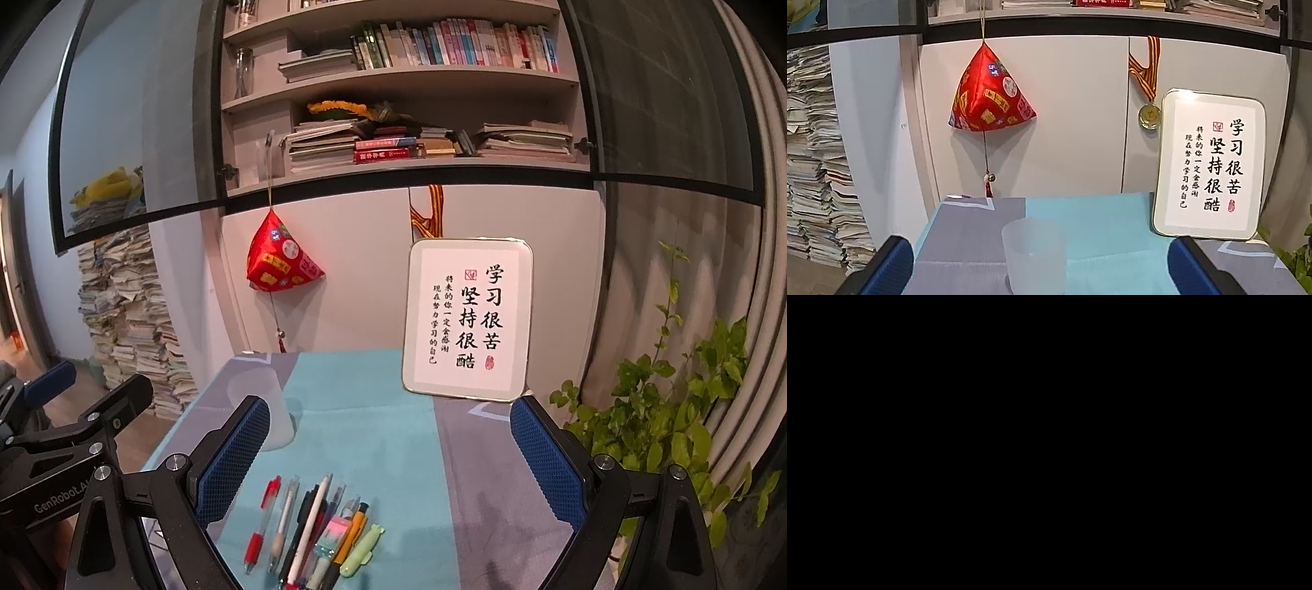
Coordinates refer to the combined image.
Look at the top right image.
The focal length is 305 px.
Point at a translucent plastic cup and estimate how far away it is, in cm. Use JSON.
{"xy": [1035, 262], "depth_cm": 31.1}
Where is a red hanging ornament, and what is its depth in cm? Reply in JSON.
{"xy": [989, 101], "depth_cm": 60.0}
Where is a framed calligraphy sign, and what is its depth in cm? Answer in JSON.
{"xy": [1211, 169], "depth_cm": 44.5}
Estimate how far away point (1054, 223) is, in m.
0.35
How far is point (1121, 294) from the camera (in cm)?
35.5
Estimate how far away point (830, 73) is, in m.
0.72
